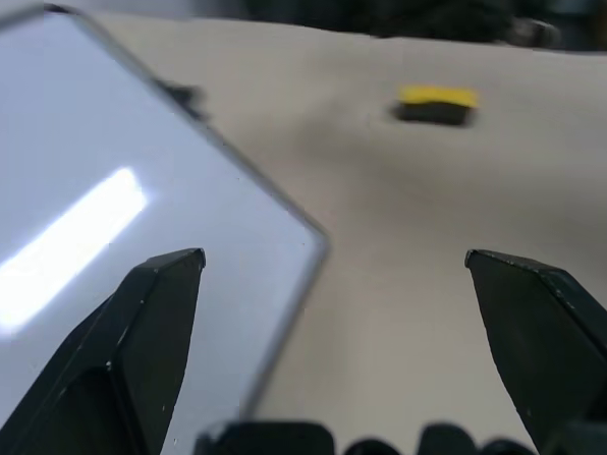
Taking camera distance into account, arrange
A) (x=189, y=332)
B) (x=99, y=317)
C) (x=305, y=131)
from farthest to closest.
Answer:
(x=305, y=131) → (x=189, y=332) → (x=99, y=317)

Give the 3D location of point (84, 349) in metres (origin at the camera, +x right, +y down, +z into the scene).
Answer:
(-0.033, 0.019, 0.061)

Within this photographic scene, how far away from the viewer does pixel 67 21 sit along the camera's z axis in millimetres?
204

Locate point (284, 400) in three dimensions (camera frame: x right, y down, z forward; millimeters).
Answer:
(-9, 79, 183)

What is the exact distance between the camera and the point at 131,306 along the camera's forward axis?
68 mm

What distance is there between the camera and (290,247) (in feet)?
0.783

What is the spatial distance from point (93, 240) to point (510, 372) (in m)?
0.163

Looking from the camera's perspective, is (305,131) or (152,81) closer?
(152,81)

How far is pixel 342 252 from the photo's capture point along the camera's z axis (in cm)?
24.7

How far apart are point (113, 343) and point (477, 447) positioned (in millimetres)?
56

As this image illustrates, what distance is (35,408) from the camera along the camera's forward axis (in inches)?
2.15

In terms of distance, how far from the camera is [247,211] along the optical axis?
23.1cm

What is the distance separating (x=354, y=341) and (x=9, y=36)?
0.724ft

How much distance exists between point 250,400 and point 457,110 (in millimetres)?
300

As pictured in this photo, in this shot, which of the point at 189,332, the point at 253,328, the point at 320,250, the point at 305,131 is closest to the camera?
the point at 189,332

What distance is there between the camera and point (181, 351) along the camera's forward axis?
8.7cm

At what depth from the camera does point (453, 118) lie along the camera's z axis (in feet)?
1.176

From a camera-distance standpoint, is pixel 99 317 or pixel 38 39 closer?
pixel 99 317

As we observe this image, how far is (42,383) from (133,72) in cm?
20.1

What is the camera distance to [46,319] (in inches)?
5.91

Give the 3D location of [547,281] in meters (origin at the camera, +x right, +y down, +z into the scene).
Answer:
(0.045, 0.010, 0.074)

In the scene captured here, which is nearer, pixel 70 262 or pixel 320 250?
pixel 70 262
